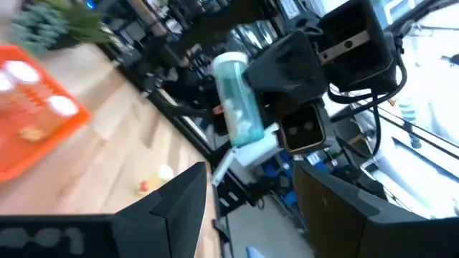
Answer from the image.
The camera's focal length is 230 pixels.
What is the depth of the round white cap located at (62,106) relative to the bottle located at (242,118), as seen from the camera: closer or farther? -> farther
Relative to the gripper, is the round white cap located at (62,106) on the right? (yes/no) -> no
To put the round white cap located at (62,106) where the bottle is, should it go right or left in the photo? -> right
